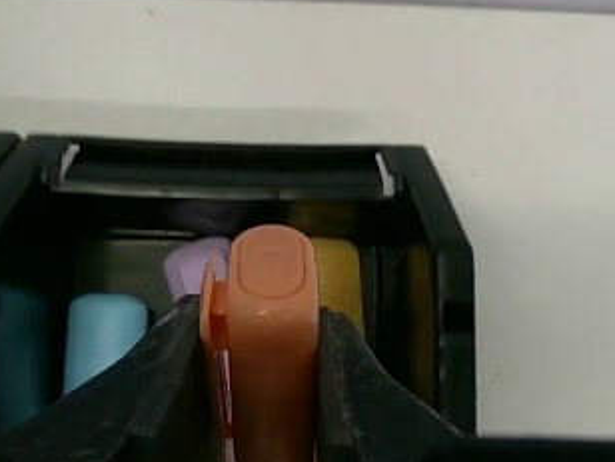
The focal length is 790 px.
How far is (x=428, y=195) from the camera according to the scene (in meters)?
0.207

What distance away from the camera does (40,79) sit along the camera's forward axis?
265 mm

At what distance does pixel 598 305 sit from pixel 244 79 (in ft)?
0.461

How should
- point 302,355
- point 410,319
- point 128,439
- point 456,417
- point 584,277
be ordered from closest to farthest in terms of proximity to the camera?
point 128,439
point 302,355
point 456,417
point 410,319
point 584,277

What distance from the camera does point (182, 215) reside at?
0.744 ft

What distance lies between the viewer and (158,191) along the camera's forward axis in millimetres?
215

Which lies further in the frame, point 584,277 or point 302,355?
point 584,277

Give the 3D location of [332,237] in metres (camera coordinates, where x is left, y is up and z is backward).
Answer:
(-0.007, -0.002, -0.237)

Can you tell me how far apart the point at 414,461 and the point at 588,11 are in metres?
0.244

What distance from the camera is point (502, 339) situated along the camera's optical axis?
256 millimetres

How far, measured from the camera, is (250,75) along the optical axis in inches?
10.62

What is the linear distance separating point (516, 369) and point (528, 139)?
78 mm

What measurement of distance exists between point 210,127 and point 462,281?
0.117 metres

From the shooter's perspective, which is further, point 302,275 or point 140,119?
point 140,119

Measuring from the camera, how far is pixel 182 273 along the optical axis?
23.6cm

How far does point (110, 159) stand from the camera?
0.728ft

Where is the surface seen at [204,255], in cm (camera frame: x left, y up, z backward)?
(3.1, -0.7, -23.7)

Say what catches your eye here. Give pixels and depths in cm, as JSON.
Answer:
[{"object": "black divided plastic tray", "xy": [236, 171], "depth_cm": 22.3}]
